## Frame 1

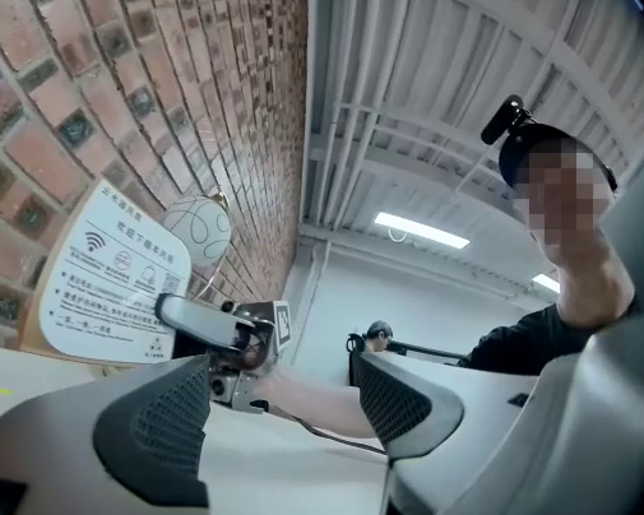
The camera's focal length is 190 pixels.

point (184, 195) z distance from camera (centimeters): 36
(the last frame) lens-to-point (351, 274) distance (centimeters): 324
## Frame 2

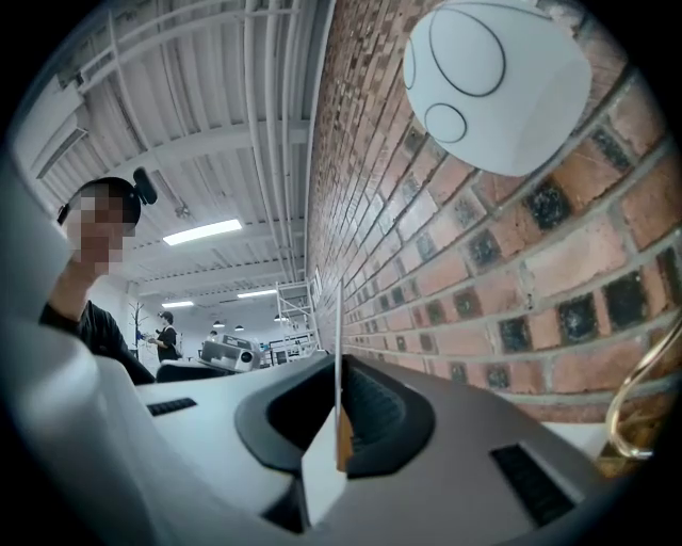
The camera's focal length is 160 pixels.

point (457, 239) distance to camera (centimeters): 21
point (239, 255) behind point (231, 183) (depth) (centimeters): 162
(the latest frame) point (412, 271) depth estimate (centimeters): 33
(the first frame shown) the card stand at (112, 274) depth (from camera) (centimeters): 8
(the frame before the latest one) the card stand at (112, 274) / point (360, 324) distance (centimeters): 315
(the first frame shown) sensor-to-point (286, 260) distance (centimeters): 236
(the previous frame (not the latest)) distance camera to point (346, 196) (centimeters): 217
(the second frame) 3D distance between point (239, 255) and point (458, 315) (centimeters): 413
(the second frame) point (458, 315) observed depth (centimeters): 23
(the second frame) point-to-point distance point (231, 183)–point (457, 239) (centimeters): 258
